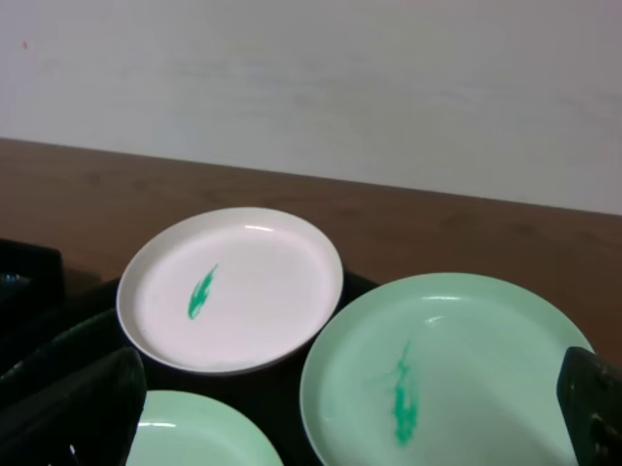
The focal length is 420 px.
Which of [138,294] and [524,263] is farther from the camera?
[524,263]

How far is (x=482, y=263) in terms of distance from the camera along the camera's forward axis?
1.394 feet

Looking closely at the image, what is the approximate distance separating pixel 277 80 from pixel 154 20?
0.20 metres

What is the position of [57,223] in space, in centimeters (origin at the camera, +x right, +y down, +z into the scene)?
(-29.4, -1.1, 51.3)

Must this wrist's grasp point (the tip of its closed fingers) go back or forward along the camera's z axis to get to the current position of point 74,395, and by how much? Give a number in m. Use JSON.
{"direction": "back", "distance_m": 0.019}

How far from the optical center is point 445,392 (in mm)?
276

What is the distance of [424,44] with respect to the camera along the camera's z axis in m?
0.51

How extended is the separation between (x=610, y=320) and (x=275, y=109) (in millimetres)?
484

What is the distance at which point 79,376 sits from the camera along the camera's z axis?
0.262 feet

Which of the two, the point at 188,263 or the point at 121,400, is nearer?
the point at 121,400

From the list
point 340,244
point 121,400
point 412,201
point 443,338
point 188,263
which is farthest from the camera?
point 412,201

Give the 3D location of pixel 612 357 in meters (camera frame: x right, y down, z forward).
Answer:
(0.237, 0.099, 0.310)

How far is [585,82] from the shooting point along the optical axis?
1.535 feet

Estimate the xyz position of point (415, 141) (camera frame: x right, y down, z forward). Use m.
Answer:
(0.144, -0.126, 0.568)

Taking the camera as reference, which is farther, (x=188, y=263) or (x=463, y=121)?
(x=463, y=121)

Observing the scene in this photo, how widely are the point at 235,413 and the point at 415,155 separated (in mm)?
427

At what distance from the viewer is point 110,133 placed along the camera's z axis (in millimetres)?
728

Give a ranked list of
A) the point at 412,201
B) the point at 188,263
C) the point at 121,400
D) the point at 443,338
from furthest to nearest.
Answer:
1. the point at 412,201
2. the point at 188,263
3. the point at 443,338
4. the point at 121,400

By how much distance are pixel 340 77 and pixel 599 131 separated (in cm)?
33.4

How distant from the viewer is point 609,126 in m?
0.48

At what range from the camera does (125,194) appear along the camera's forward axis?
1.892 ft

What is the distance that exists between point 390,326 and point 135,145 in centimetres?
57.8

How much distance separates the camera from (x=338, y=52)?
546mm

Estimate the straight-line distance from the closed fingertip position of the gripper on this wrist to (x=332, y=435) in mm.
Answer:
183

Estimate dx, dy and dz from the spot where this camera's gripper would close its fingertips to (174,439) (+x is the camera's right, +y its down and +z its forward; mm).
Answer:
(-91, 93, 171)

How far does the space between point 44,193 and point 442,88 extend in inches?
21.25

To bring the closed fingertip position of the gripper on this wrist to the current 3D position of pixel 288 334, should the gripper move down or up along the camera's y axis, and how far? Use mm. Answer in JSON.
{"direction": "down", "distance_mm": 43}
